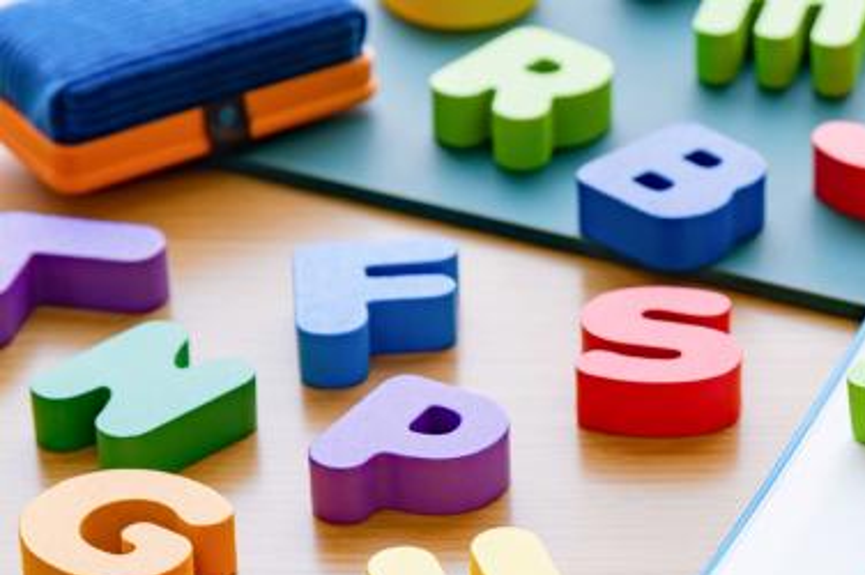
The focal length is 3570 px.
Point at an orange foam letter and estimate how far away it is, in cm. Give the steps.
Position in the image: (125, 550)
Edge pixels: (21, 569), (233, 532)
Span in the image = √((233 − 21)² + (569 − 532)²) = 215 px
True span ≈ 2.6 cm
Distance = focal length × true span ÷ span in the image = 3570 × 2.6 ÷ 215 = 43.2 cm
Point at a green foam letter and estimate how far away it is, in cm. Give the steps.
Position in the image: (143, 401)
Edge pixels: (31, 403), (254, 401)
Span in the image = √((254 − 31)² + (403 − 401)²) = 223 px
True span ≈ 2.9 cm
Distance = focal length × true span ÷ span in the image = 3570 × 2.9 ÷ 223 = 46.4 cm
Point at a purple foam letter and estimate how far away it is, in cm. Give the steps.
Position in the image: (412, 454)
Edge pixels: (314, 472), (509, 433)
Span in the image = √((509 − 314)² + (472 − 433)²) = 199 px
True span ≈ 2.5 cm
Distance = focal length × true span ÷ span in the image = 3570 × 2.5 ÷ 199 = 44.8 cm
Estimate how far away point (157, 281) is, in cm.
49.6
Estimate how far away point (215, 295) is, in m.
0.501
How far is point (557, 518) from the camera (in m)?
0.452
